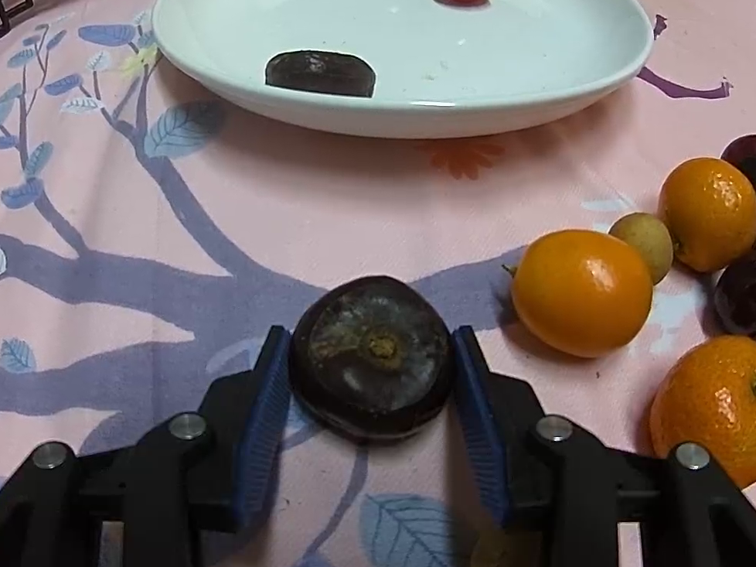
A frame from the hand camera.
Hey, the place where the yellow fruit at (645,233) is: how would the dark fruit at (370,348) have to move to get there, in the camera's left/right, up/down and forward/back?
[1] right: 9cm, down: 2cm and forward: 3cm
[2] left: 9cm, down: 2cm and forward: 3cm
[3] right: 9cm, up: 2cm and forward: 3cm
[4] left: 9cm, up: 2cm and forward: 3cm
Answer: 3
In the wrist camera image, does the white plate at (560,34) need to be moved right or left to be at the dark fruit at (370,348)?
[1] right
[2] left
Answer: 2
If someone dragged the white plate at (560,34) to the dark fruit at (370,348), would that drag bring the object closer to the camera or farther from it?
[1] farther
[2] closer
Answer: 2
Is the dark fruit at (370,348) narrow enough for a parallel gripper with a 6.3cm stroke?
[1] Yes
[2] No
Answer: 1
